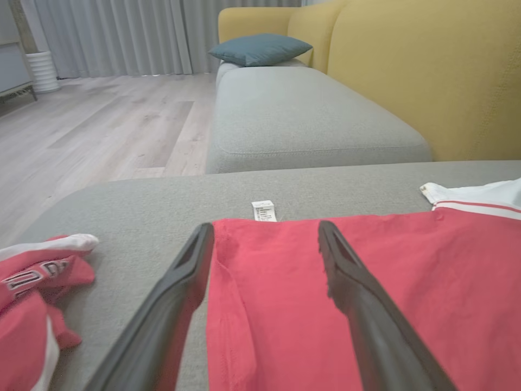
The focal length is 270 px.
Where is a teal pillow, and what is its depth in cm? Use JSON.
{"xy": [256, 49], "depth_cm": 150.8}
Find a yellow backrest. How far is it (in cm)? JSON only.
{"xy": [459, 82], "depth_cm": 60.2}
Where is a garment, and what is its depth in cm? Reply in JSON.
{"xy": [433, 282], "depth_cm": 23.9}
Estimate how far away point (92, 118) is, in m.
1.897
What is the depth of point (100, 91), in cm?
260.2
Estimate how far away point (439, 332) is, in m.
0.205
